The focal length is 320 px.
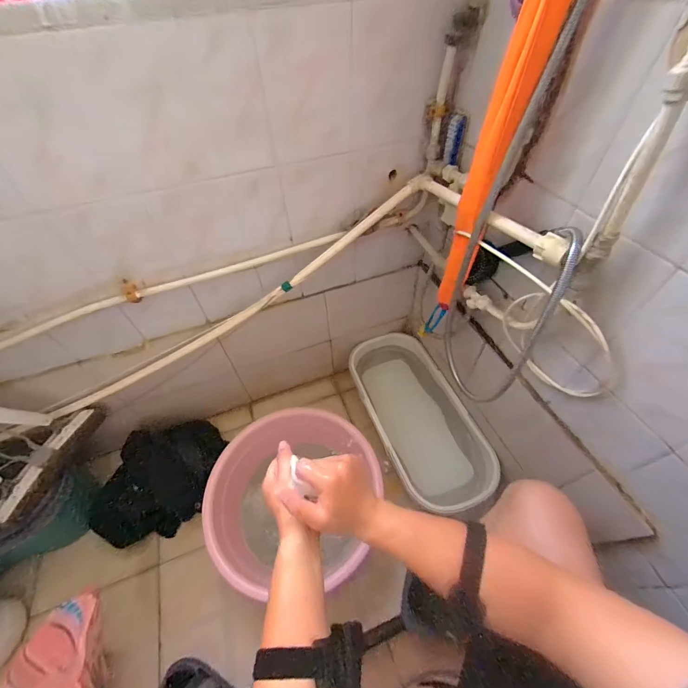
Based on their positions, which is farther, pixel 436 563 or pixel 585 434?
pixel 585 434

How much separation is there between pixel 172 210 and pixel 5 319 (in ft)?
1.271

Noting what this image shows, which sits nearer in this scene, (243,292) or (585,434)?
(585,434)

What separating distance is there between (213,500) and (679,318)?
884 mm

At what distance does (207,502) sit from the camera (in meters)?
0.736

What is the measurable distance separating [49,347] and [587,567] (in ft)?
3.391

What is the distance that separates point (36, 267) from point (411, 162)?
73.7cm

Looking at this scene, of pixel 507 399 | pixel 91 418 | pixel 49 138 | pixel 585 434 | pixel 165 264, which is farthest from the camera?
pixel 91 418

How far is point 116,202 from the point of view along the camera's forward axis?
0.545 meters

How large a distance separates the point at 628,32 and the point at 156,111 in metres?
0.608

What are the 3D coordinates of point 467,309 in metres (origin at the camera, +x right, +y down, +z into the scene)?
(0.271, -0.076, 0.700)

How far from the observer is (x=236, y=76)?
1.565 ft

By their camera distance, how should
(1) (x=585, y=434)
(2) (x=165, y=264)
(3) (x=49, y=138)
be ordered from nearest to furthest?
(3) (x=49, y=138)
(1) (x=585, y=434)
(2) (x=165, y=264)

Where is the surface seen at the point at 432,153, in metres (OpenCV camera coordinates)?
(0.179, -0.385, 0.641)

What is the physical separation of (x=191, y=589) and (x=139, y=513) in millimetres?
242

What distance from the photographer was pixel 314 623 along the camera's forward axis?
319 mm

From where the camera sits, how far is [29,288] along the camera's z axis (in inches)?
23.11

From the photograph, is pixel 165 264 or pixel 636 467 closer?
pixel 636 467

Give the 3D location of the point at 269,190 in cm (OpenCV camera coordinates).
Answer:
(-14.3, -29.7, 61.4)

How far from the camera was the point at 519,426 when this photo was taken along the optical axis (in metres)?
0.703

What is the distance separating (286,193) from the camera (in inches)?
24.68

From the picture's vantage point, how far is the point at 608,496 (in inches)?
21.43

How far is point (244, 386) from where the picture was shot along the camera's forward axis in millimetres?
1033
